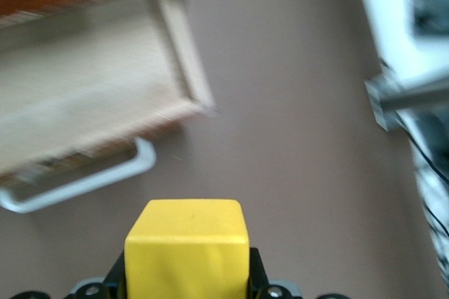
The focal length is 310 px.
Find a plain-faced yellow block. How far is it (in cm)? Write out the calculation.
Position in the image: (186, 248)
Edge pixels: (126, 271), (248, 271)
Size in the image = 248 − 126 = 122 px
True size ≈ 5.0 cm
Depth = focal length × true size ÷ size in the image = 310 × 5.0 ÷ 122 = 12.7 cm
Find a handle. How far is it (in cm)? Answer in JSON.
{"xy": [144, 160], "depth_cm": 37.2}
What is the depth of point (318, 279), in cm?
55.3
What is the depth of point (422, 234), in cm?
58.7
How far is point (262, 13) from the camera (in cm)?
52.2
